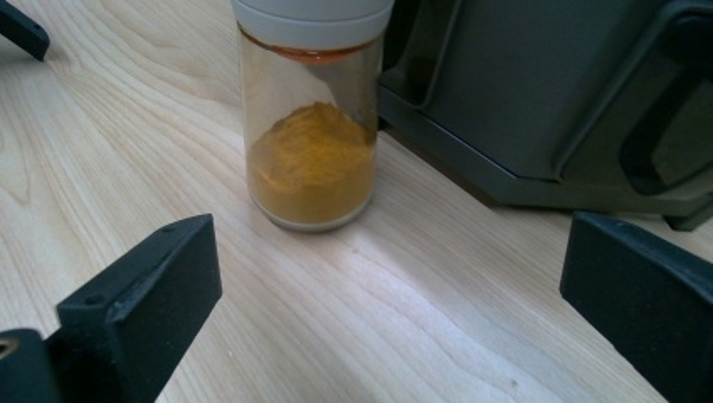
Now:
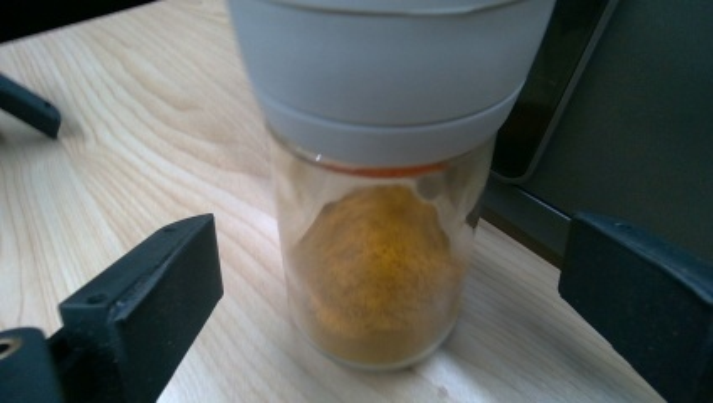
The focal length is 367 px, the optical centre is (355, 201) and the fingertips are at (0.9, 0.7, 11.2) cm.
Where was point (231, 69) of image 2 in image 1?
[205, 16]
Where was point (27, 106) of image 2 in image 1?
[19, 25]
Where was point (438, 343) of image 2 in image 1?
[353, 214]
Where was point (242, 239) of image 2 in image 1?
[213, 148]
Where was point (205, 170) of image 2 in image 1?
[181, 96]
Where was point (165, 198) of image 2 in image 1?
[147, 115]
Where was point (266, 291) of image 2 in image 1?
[231, 183]
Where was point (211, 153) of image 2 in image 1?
[186, 84]
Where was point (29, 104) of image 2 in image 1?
[20, 24]
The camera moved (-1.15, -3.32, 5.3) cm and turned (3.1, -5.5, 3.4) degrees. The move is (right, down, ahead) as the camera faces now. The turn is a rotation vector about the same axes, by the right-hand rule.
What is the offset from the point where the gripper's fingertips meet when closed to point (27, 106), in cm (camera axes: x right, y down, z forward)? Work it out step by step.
Same point in image 1: (19, 25)
Lens distortion: small
Corrected for the turn = (19, 25) rotated by (-3.1, 5.5, -3.4) degrees = (77, 78)
Disparity in x = 77 - 27 = 50 px
Pixels from centre = 77 - 355 = -278 px
Depth = (focal length * move right - pixels from centre * move ahead) / disparity = (367 * (-1.15) - (-278) * 5.3) / 50 = (-422.05 - (-1473.4)) / 50 = 1051.35 / 50 = 21.0 cm
Right of the camera: about -19.0 cm
Down from the camera: about -5.5 cm
From the fingertips = (right, down, depth) - fingertips = (-19.0, -5.5, 21.0) - (0.9, 0.7, 11.2) = (-19.9, -6.2, 9.8) cm
Between the fingers? no
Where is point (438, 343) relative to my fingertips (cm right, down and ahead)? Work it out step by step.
Same point in image 1: (353, 214)
Lens distortion: small
Corrected for the turn = (353, 214) rotated by (-3.1, 5.5, -3.4) degrees = (390, 233)
Disparity in y = 233 - 343 = -110 px
Pixels from centre = 233 - 201 = 32 px
Depth = (focal length * move down - pixels from centre * move ahead) / disparity = (367 * (-3.32) - 32 * 5.3) / (-110) = (-1218.44 - 169.6) / (-110) = -1388.04 / (-110) = 12.6 cm
Right of the camera = (x - centre x) * depth / focal length = (438 - 355) * 12.6 / 367 = 2.8 cm
Down from the camera = (y - centre y) * depth / focal length = (343 - 201) * 12.6 / 367 = 4.9 cm
From the fingertips = (right, down, depth) - fingertips = (2.8, 4.9, 12.6) - (0.9, 0.7, 11.2) = (1.9, 4.2, 1.4) cm
Between the fingers? no
